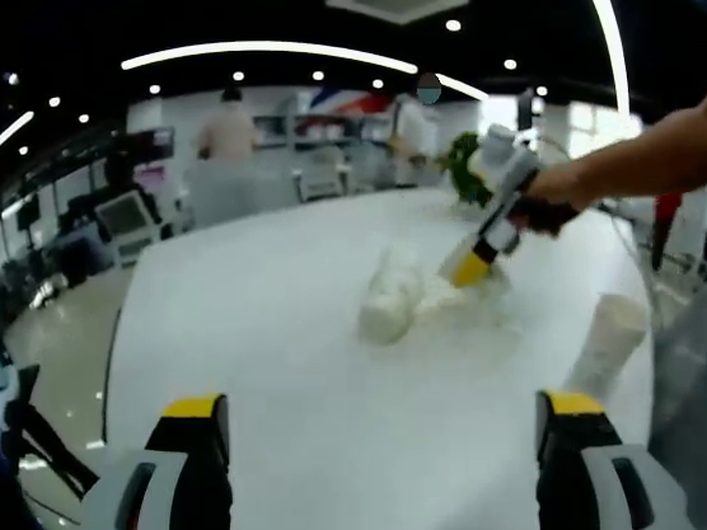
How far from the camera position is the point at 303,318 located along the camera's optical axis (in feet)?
1.24

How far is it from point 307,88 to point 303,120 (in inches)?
29.17

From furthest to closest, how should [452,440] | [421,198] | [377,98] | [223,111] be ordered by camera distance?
[377,98] → [223,111] → [421,198] → [452,440]

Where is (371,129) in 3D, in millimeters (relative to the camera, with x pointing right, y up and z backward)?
(366, 3084, -5588)

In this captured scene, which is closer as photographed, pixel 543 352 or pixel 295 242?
pixel 543 352

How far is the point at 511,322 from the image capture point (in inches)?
13.38

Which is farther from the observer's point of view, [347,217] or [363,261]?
[347,217]

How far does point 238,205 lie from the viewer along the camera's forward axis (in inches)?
39.32

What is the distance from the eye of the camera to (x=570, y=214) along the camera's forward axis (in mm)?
227

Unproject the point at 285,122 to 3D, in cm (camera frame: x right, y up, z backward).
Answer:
(-137.3, 279.5, -469.2)

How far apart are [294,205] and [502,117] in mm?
5507

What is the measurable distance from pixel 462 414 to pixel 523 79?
557.3 cm

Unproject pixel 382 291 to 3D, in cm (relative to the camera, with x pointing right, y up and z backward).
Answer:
(3.5, -3.3, -33.0)

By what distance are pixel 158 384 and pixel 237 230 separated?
65.1 cm

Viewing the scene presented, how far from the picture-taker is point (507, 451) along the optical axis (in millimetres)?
167

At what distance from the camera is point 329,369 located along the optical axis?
0.29m

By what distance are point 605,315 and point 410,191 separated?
4.278ft

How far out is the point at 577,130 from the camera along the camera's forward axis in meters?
3.26

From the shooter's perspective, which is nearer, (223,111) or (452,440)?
(452,440)

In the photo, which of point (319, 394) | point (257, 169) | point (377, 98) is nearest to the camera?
point (319, 394)

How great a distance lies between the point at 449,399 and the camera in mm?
234

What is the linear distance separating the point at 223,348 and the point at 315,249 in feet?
1.16

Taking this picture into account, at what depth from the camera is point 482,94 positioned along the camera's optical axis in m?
4.59
